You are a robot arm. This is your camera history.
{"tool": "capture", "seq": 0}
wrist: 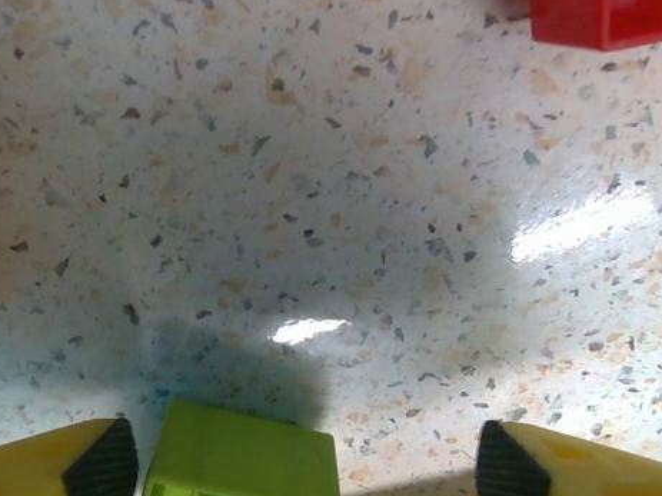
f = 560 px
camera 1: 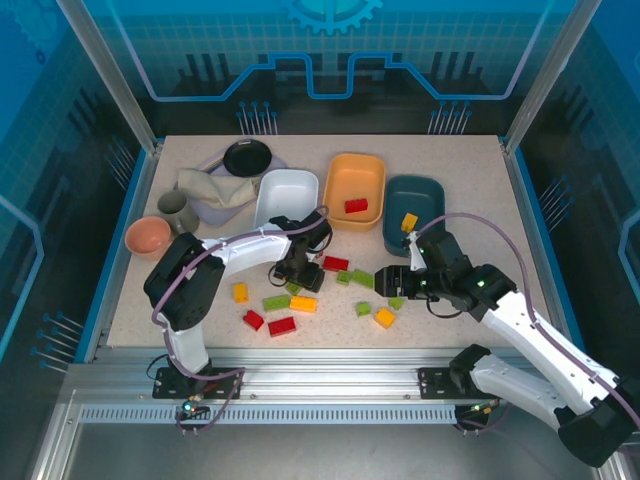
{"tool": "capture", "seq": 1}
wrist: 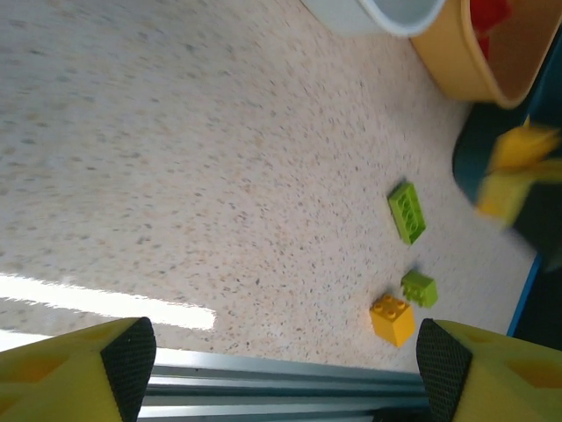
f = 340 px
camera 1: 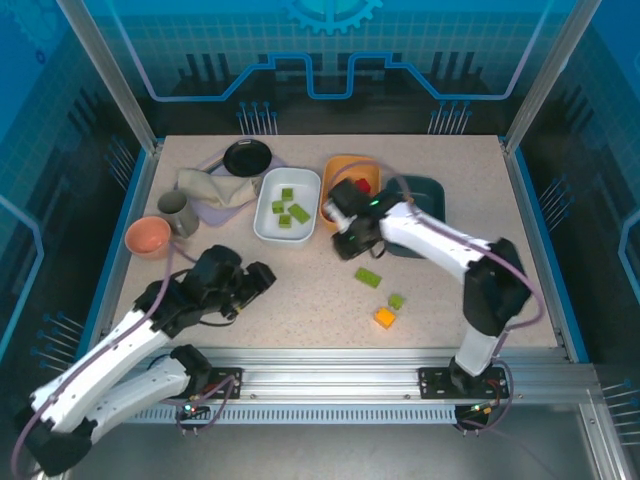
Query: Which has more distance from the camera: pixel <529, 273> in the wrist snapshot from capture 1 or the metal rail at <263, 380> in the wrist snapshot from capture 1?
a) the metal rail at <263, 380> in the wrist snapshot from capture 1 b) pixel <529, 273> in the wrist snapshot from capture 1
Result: b
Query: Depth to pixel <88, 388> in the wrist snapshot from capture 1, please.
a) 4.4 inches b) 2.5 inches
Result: b
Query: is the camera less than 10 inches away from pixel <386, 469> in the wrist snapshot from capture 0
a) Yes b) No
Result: a
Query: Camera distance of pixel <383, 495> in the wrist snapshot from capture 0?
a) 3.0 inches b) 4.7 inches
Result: b
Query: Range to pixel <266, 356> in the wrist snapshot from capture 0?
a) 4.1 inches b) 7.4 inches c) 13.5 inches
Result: a
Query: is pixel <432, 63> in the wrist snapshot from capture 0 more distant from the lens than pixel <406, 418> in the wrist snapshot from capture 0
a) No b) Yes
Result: a
